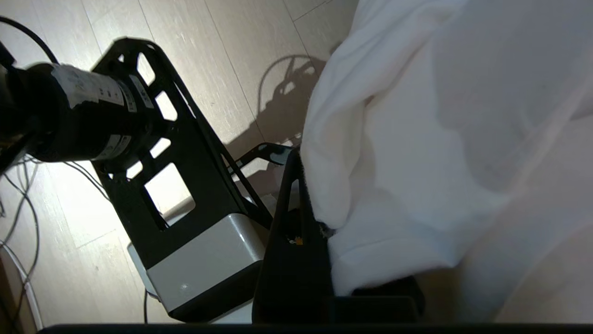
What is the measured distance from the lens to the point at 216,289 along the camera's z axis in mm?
307

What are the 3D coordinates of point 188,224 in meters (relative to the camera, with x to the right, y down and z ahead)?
(-0.120, 0.060, 0.323)

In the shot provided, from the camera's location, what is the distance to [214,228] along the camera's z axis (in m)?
0.309

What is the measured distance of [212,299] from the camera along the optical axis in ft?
1.029

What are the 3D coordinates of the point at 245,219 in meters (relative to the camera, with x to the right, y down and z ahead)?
(-0.055, 0.052, 0.307)

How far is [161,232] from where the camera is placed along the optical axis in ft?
1.092

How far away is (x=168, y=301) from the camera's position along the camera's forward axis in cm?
32.4

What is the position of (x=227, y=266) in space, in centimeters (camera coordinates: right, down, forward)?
(-7.3, 9.9, 30.1)

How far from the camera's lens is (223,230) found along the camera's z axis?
30.5cm

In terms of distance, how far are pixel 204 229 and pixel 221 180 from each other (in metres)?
0.055

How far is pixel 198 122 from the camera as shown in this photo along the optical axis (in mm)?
336

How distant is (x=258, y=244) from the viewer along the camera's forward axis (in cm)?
30.0

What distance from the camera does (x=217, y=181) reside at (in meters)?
0.319
